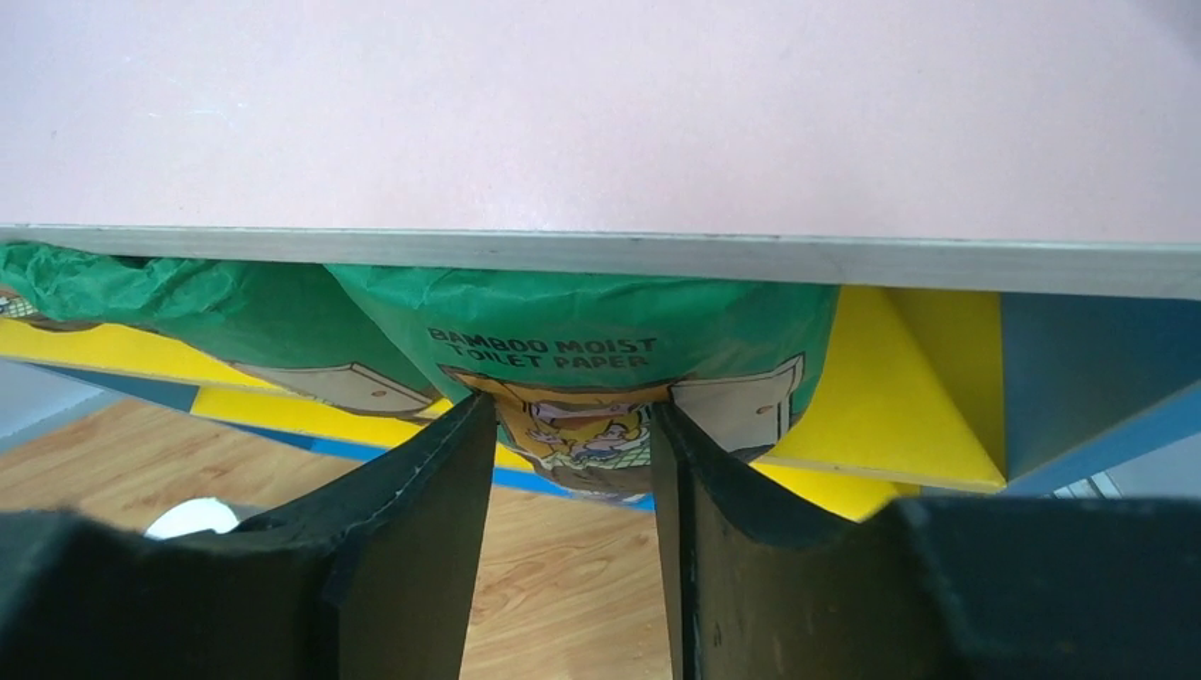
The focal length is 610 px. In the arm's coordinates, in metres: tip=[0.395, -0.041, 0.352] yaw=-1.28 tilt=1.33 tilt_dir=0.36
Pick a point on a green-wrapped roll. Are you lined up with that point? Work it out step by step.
Green-wrapped roll: pixel (609, 340)
Spot straight below the gripper: (570, 409)
Offset right in the image ~ 0.022 m
Offset up in the image ~ -0.006 m (as if seen from straight overhead; perspective puts the point's pixel above the landing spot)
Image right, in the arm's axes = (cos(yaw), sin(yaw)) = (cos(-1.28), sin(-1.28)) = (0.287, -0.958)
Image up, in the arm's axes = (-sin(yaw), cos(yaw)) = (0.958, 0.287)
Move = offset right * image right + offset up * image up = 0.022 * (0.287, -0.958) + (-0.006) * (0.958, 0.287) = (0.001, -0.023) m
New position = tip + move = (0.395, -0.041) + (0.001, -0.023) = (0.396, -0.064) m
Distance to move = sqrt(0.001**2 + (-0.023)**2) = 0.023 m
Lined up (within 0.02 m)? 0.023 >= 0.02, so no
